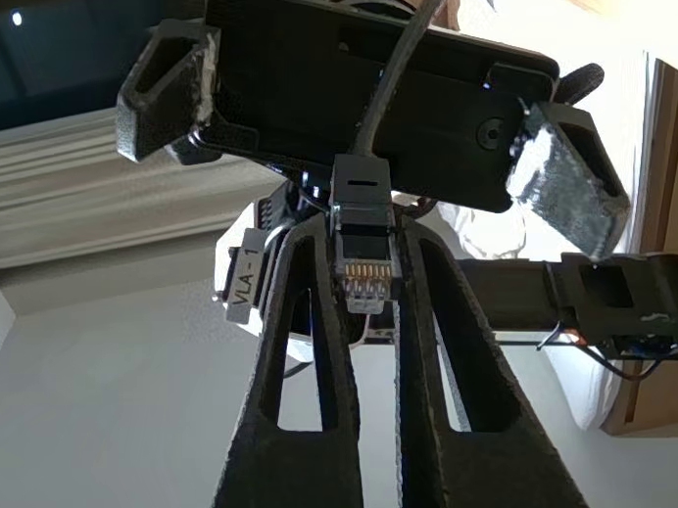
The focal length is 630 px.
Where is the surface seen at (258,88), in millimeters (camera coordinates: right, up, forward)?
(-27, 55, 210)

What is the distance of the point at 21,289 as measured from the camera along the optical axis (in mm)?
3548

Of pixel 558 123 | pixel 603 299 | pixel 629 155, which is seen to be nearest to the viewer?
pixel 558 123

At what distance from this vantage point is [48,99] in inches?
126.35

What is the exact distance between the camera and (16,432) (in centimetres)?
281.9

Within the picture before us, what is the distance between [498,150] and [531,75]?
25 millimetres

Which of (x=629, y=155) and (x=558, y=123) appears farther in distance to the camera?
(x=629, y=155)

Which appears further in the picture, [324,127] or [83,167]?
[83,167]

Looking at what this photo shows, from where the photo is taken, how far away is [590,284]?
613 millimetres

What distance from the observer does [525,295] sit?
623mm

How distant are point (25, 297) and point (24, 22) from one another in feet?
4.967

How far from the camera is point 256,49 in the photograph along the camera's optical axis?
20.5 cm

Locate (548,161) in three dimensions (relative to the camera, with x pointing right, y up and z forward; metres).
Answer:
(0.060, 0.027, 0.188)

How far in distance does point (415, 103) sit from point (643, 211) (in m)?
1.492

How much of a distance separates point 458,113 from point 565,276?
0.448 m

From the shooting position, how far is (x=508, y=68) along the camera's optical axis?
0.669ft

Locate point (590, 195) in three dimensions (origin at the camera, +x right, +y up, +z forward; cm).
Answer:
(6.3, 1.5, 16.3)

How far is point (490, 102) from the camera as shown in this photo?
0.209 metres

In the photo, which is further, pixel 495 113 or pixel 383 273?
pixel 495 113

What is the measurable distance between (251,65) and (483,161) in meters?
0.083

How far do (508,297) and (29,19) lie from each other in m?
3.066

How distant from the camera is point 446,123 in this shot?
0.211m

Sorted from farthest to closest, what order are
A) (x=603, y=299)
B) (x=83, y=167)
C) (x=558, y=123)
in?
(x=83, y=167) > (x=603, y=299) > (x=558, y=123)
